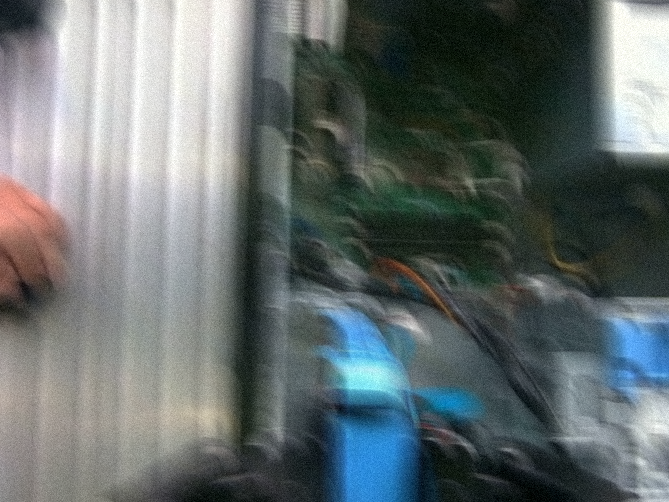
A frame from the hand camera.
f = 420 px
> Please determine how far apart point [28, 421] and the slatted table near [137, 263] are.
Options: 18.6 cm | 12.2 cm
18.6 cm
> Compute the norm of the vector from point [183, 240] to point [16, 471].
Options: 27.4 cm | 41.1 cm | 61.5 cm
27.4 cm
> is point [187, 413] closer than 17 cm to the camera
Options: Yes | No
No
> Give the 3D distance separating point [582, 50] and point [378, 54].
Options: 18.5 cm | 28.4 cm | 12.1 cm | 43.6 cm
18.5 cm
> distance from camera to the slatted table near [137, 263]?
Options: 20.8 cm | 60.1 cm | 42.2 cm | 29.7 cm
42.2 cm
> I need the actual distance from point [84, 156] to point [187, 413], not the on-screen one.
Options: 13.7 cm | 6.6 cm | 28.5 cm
28.5 cm
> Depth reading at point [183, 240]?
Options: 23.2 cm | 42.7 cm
42.7 cm
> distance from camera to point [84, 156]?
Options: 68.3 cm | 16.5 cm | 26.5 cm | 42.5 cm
42.5 cm
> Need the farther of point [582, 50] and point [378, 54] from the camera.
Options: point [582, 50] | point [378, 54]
point [378, 54]
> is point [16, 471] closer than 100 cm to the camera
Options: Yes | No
Yes
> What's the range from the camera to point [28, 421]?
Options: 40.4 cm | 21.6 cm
40.4 cm
